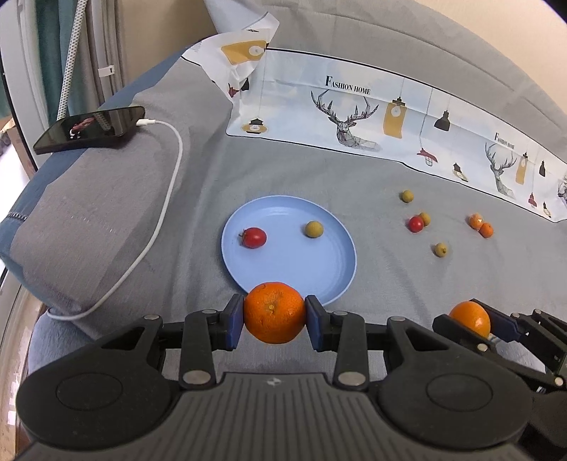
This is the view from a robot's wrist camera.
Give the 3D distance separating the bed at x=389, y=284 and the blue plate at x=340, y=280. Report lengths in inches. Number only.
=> 3.7
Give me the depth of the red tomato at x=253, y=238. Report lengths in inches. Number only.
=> 14.6
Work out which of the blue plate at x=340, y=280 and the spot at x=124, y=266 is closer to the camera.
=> spot at x=124, y=266
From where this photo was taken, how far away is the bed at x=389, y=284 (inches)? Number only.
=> 15.3
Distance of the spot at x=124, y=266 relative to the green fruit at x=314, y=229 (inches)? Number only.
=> 11.0
